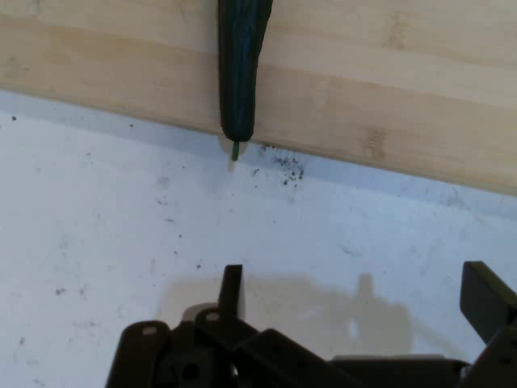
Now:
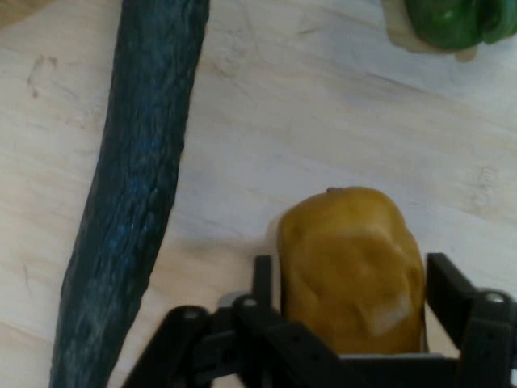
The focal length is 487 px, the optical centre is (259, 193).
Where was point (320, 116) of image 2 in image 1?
out of view
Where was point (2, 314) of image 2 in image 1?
[174, 44]
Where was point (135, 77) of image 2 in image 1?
out of view
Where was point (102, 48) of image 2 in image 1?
out of view
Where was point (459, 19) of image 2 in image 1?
out of view
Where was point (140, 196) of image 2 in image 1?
out of view
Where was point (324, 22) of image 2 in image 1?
out of view
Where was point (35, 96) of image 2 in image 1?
out of view
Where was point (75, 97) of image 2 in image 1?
out of view
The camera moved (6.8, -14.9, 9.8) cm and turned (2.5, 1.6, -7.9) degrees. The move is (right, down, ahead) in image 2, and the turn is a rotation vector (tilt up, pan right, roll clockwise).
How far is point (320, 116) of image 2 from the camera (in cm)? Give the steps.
Match in image 1: out of view, so can't triangulate
Depth by eye ≈ 23.3 cm
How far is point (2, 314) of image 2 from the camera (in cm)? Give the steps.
Match in image 1: (174, 44)
Lens distortion: small
Without the rotation = (174, 44) rotated by (-2.5, -1.6, 7.9) degrees = (181, 55)
Shift in y = 55 - 314 = -259 px
Pixels from centre = 55 - 193 = -138 px
Depth = (focal length × move down - pixels from centre × move ahead) / shift = (487 × (-14.9) - (-138) × 9.8) / (-259) = (-7256.3 - (-1352.4)) / (-259) = -5903.9 / (-259) = 22.8 cm
